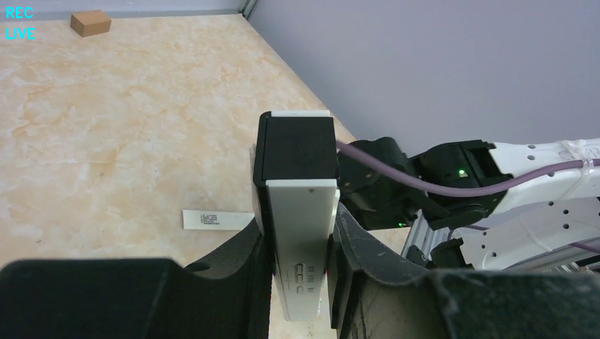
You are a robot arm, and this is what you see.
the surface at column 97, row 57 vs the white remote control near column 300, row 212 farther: the surface at column 97, row 57
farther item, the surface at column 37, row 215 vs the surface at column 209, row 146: the surface at column 209, row 146
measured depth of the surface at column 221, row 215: 453 millimetres
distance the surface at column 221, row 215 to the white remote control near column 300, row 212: 386 millimetres
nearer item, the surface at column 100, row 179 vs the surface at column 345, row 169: the surface at column 345, row 169
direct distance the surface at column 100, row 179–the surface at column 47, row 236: 87 millimetres
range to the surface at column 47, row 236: 319 millimetres
